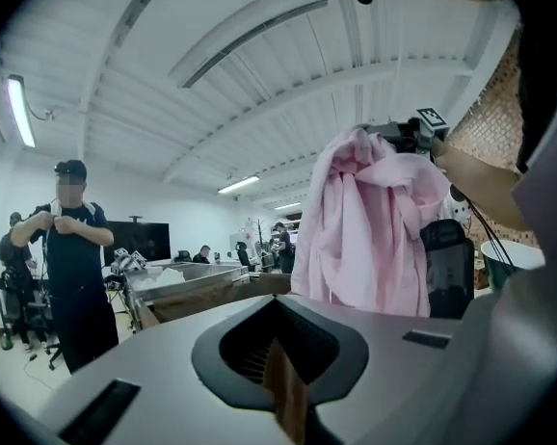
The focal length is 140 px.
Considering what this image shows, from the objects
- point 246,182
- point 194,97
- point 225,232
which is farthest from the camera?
point 225,232

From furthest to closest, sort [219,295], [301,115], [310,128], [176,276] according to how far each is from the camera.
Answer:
[310,128] → [301,115] → [176,276] → [219,295]

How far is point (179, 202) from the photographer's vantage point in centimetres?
302.6

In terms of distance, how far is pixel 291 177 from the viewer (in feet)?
13.41

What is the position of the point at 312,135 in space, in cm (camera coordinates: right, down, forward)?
(62.3, -156.8, 234.3)

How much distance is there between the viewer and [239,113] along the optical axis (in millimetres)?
1657

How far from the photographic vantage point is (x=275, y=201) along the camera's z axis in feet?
16.46

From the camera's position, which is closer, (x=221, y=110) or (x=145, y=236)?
(x=221, y=110)

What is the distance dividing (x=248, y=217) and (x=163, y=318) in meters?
4.59

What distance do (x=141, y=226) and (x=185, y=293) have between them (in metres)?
2.64

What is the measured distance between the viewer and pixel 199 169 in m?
2.86

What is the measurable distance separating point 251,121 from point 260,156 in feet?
3.98

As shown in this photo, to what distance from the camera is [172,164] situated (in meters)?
2.44

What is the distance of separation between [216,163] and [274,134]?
1400 millimetres

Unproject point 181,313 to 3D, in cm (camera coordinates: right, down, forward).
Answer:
(-26.6, 25.5, 31.8)

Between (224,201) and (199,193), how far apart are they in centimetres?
87.7

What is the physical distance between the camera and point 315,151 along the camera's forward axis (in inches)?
113.56

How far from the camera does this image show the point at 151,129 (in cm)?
146.0

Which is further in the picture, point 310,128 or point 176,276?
point 310,128

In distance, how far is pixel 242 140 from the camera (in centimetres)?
224.8

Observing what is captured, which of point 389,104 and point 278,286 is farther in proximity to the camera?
point 389,104

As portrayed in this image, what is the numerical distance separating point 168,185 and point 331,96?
141.32 inches

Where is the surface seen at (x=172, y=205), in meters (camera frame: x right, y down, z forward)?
(-2.410, -0.381, 2.862)
